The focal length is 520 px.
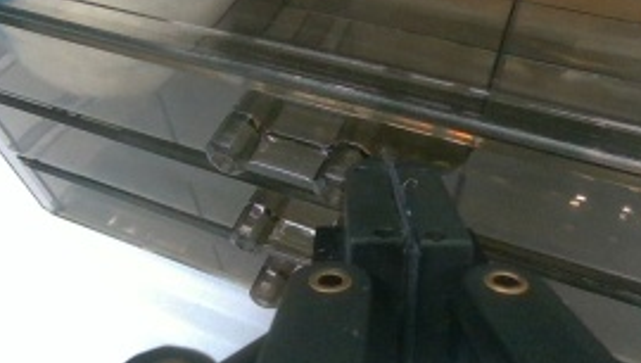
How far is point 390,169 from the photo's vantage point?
0.296ft

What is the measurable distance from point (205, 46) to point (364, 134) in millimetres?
46

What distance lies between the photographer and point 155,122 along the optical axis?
13.4 cm

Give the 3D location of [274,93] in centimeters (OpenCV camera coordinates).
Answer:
(-1.0, -1.9, 10.9)

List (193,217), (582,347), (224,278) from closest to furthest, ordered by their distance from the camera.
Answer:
(582,347), (193,217), (224,278)

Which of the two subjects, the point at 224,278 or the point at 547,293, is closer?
the point at 547,293

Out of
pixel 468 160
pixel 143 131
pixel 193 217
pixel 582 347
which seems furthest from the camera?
pixel 193 217

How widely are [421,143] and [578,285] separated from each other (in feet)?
0.137

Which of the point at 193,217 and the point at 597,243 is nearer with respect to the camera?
the point at 597,243

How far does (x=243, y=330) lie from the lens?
17.8 centimetres

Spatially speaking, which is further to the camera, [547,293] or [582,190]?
[582,190]

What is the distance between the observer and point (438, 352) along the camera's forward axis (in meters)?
0.080

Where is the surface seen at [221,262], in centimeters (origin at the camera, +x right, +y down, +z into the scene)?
(-3.4, 2.8, 17.9)

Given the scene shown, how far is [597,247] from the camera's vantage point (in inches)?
4.06

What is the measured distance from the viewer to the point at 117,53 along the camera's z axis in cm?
11.9

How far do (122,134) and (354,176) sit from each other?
0.083m

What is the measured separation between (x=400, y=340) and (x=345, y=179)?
0.093ft

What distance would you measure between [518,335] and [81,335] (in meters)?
0.162

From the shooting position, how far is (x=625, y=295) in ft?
0.326

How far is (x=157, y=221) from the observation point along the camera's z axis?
176 mm

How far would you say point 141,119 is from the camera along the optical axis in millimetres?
136

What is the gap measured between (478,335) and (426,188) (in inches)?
1.10

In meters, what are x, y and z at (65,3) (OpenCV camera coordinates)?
(-0.062, -0.044, 0.127)
